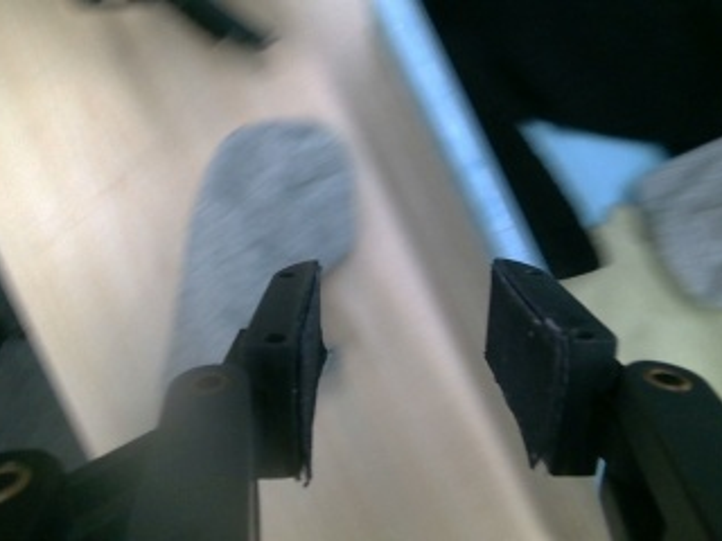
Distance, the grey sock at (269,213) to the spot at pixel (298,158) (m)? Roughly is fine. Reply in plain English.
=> The Euclidean distance from the grey sock at (269,213) to the spot at pixel (298,158) measures 0.03 metres.
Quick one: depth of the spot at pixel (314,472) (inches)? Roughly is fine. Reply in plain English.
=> From the lens, the spot at pixel (314,472) is about 9 inches away.
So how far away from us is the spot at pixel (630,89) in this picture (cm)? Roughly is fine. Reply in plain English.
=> The estimated depth of the spot at pixel (630,89) from the camera is 20 centimetres.
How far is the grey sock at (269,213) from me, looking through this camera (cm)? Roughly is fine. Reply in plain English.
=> The distance from the camera to the grey sock at (269,213) is 19 centimetres.
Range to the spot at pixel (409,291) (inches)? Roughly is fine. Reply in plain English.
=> The camera sees the spot at pixel (409,291) at a depth of 9 inches.
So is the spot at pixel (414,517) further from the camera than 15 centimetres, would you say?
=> yes
